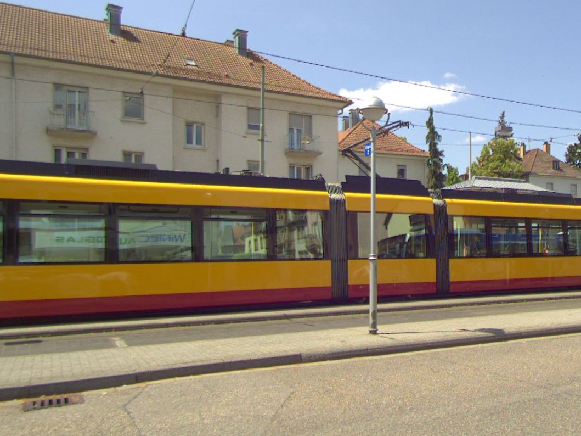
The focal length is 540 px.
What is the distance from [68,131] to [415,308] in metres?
21.5

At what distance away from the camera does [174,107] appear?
3053cm

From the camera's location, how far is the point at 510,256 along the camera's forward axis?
1658 cm

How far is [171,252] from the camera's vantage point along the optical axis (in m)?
12.6

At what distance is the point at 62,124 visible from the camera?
89.1 feet

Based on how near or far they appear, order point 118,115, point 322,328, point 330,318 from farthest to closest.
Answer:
point 118,115 → point 330,318 → point 322,328

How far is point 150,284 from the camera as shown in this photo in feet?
40.5

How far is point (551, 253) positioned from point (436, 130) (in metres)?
33.8

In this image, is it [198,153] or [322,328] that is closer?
[322,328]

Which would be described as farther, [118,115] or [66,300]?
[118,115]

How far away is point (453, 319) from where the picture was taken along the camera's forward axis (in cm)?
930

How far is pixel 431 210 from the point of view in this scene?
613 inches

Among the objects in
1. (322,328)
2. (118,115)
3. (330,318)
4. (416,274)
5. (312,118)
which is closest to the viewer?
(322,328)

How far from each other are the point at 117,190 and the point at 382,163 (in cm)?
4073

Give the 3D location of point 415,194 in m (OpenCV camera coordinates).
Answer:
(3.61, -0.67, 15.35)

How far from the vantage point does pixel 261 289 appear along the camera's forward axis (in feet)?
43.7

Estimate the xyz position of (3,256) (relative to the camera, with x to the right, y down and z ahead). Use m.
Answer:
(-5.50, 0.72, 11.38)

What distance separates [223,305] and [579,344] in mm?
9179

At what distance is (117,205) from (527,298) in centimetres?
1103

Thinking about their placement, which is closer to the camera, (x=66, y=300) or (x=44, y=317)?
(x=66, y=300)

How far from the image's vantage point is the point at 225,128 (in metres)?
30.9

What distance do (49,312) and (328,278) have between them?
21.7 feet

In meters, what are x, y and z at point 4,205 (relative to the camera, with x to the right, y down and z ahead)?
(-5.44, -0.21, 11.36)
